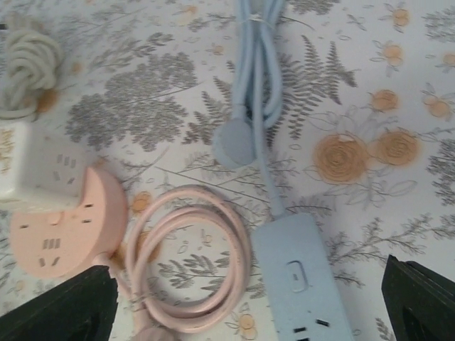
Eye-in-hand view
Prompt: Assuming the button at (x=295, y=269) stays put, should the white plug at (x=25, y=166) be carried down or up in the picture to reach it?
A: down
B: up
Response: A

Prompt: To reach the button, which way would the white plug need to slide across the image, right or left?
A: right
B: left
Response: A

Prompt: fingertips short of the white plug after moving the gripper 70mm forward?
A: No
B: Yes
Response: B

